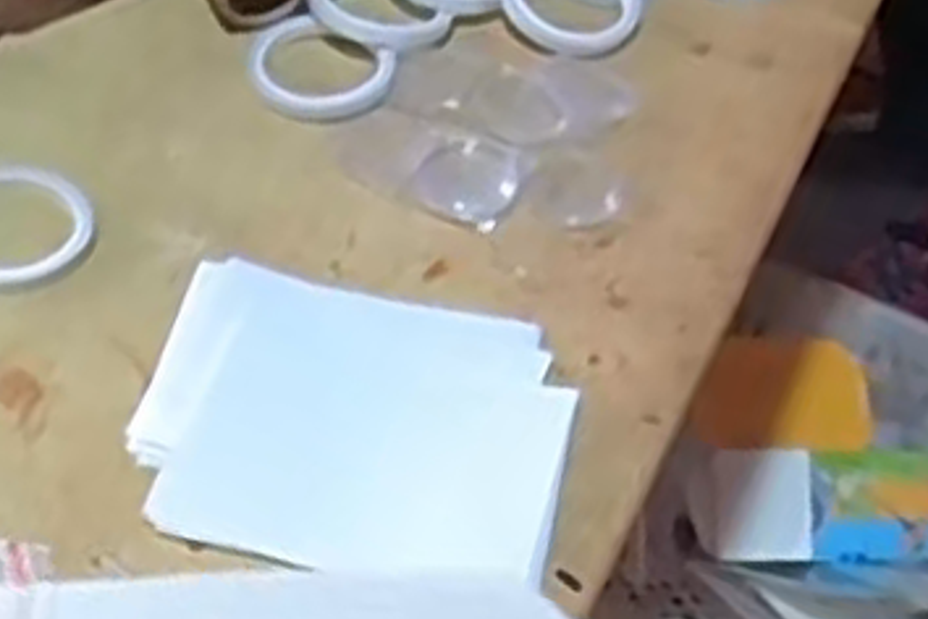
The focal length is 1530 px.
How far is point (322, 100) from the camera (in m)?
0.495
